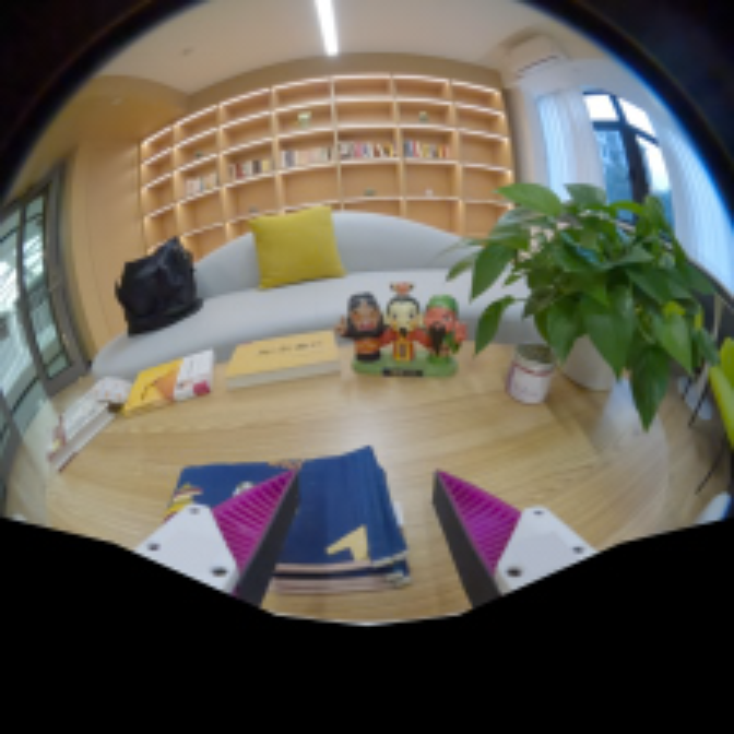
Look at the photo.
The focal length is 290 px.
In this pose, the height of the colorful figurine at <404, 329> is 0.13 metres.
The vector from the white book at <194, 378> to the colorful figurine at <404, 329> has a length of 0.39 metres.
